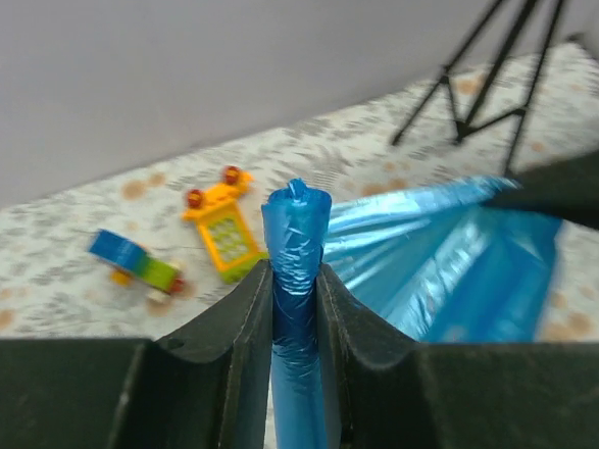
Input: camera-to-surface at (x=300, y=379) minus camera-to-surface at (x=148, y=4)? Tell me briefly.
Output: Approximately -31.7 centimeters.
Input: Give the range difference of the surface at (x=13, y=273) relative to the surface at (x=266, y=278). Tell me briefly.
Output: About 46.6 centimeters further away.
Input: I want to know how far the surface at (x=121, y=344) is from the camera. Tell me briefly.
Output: Maybe 3.4 centimeters.
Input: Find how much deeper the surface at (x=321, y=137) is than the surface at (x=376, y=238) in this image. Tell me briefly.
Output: 51.4 centimeters.
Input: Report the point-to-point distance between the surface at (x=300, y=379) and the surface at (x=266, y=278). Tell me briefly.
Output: Somewhere around 4.5 centimeters.
